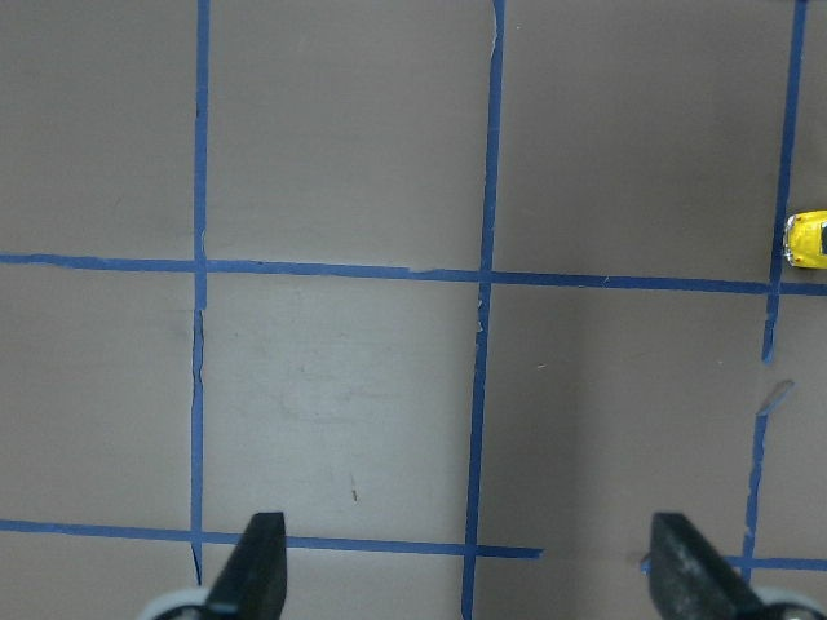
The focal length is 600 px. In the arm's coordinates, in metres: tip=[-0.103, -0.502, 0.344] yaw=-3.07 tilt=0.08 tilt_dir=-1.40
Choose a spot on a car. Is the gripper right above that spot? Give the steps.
Car: pixel (805, 231)
Spot straight below the gripper: (438, 365)
Offset right in the image: about 0.292 m
Offset up in the image: about 0.102 m
Image right, in the arm's axes = (cos(yaw), sin(yaw)) = (cos(-3.07), sin(-3.07)) = (-0.997, -0.072)
Image up, in the arm's axes = (-sin(yaw), cos(yaw)) = (0.072, -0.997)
Move = offset right * image right + offset up * image up = 0.292 * (-0.997, -0.072) + 0.102 * (0.072, -0.997) = (-0.284, -0.123) m
Goal = tip + move = (-0.103, -0.502) + (-0.284, -0.123) = (-0.387, -0.625) m
Distance to move = sqrt((-0.284)^2 + (-0.123)^2) = 0.309 m
Lined up (within 0.02 m)? 0.309 >= 0.02, so no
